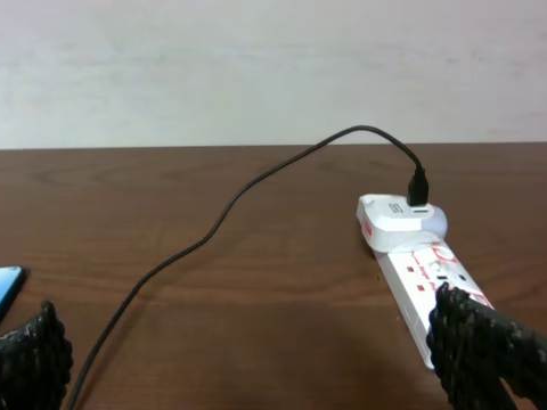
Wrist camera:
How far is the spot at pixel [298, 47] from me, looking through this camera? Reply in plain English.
Somewhere near 548 mm.
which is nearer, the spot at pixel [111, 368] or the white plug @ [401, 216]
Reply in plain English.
The closer one is the spot at pixel [111, 368].
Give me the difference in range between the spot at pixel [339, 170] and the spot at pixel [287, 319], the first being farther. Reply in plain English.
Depth difference is 241 mm.
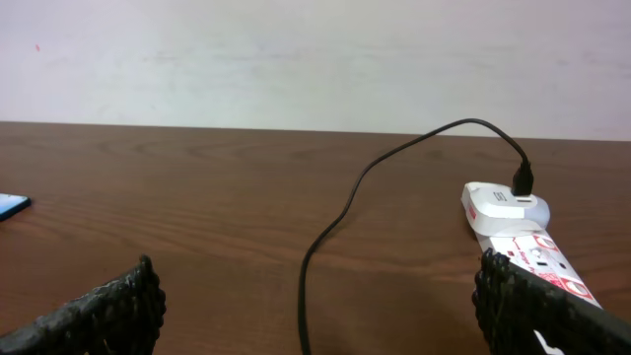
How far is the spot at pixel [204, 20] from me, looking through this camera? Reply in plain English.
Somewhere near 556 mm.
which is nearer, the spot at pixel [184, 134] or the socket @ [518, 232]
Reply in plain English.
The closer one is the socket @ [518, 232].
